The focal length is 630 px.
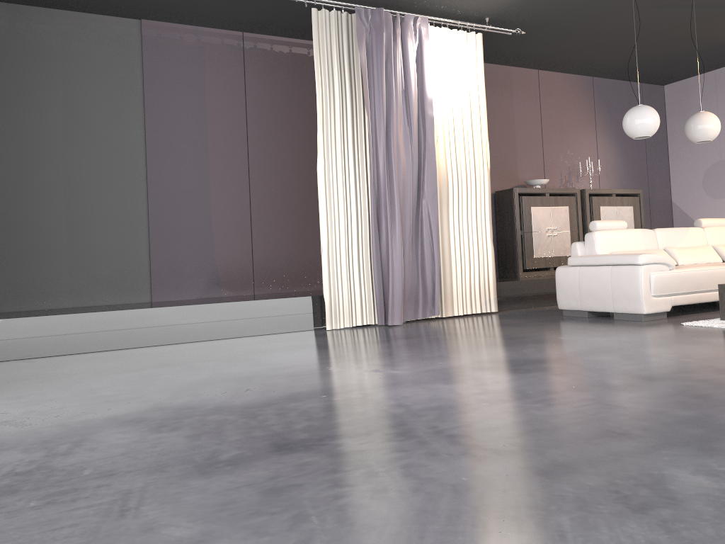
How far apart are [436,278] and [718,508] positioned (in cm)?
441

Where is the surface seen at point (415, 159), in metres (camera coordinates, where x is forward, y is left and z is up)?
(5.79, -0.49, 0.76)

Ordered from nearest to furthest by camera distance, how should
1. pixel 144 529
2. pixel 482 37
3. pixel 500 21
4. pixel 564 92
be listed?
pixel 144 529 < pixel 500 21 < pixel 482 37 < pixel 564 92

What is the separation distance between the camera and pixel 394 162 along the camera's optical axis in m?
5.62

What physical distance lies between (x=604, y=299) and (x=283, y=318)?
107 inches

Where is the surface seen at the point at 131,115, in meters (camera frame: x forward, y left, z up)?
(5.93, 2.18, 1.18)

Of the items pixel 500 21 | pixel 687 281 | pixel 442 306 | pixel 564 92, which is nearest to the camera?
pixel 687 281

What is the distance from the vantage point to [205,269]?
6145mm

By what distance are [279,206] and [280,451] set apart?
15.5 feet

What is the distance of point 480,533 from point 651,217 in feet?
29.0

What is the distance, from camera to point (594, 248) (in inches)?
222

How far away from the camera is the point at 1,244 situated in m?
5.38

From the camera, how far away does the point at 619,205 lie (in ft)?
27.1

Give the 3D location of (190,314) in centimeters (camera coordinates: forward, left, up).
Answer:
(507, 139, -60)

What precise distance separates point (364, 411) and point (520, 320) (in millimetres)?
3369

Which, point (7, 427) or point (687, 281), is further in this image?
point (687, 281)

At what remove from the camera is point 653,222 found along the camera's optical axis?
9.16 metres

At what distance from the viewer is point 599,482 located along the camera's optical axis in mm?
1553

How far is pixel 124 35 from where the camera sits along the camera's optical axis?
5.94m

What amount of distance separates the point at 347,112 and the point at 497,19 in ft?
6.72

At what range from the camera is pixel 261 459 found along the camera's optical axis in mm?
1873

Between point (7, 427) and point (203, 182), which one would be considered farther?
point (203, 182)

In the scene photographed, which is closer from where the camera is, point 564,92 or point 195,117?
point 195,117
